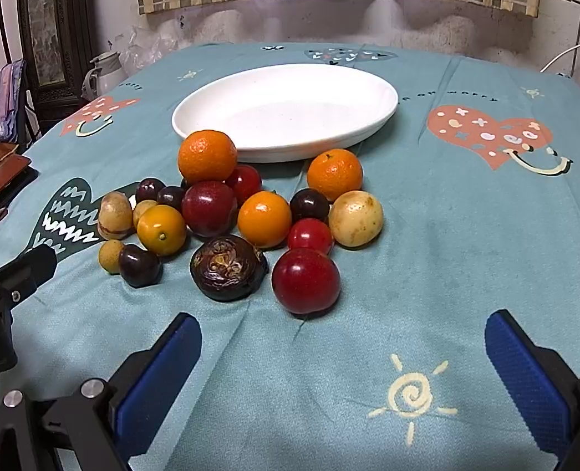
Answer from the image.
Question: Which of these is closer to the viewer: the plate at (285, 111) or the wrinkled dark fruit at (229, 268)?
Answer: It looks like the wrinkled dark fruit is nearer.

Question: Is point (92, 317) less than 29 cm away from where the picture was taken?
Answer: yes

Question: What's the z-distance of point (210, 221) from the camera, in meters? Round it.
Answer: Close to 0.24 m.

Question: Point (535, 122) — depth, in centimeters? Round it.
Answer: Approximately 32 cm.

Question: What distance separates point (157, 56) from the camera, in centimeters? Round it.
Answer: Close to 115 cm.

